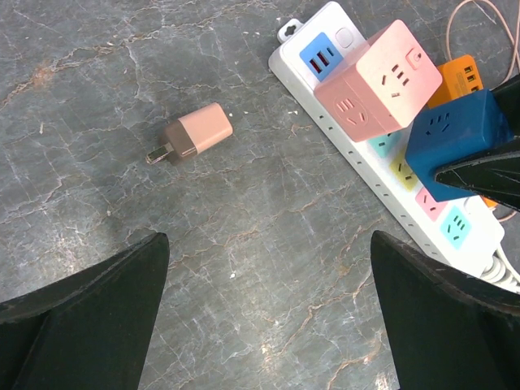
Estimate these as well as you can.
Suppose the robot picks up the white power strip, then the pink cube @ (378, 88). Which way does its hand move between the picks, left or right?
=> left
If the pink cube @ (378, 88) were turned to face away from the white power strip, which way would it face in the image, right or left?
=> left
